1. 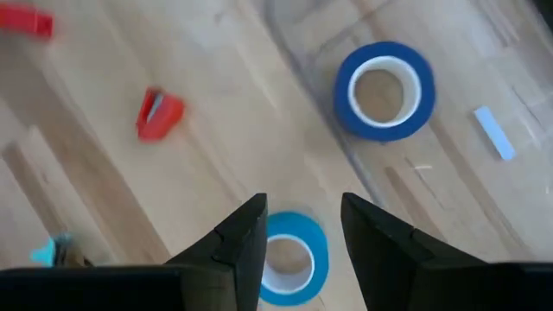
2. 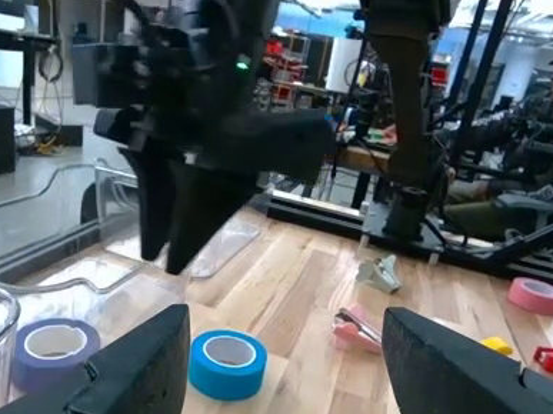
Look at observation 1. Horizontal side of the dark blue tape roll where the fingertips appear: left
